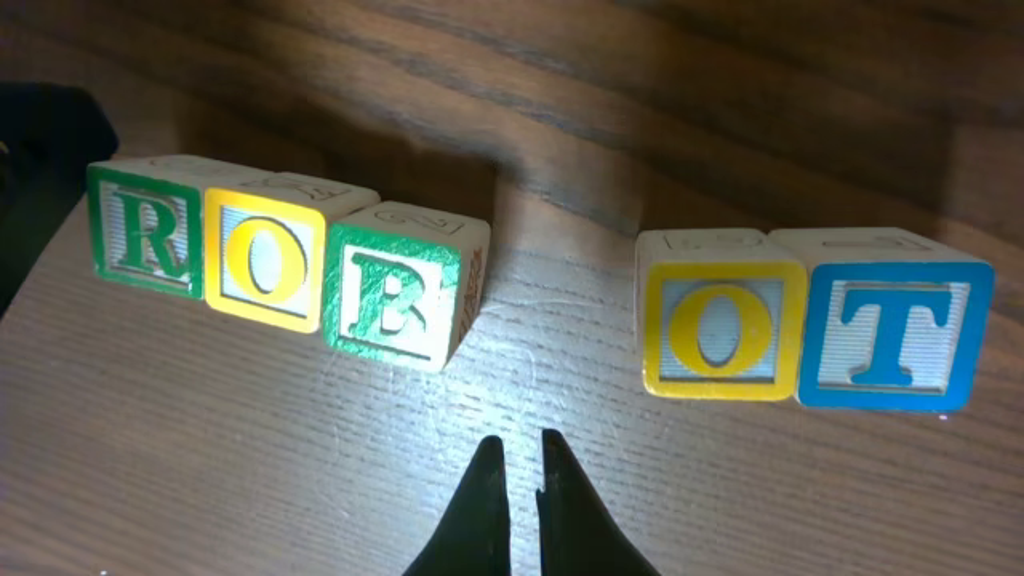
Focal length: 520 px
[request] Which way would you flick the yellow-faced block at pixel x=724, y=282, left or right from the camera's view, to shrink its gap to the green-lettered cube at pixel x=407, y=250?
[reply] Left.
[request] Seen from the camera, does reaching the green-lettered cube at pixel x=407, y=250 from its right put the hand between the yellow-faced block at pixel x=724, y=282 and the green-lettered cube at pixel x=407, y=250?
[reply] Yes.
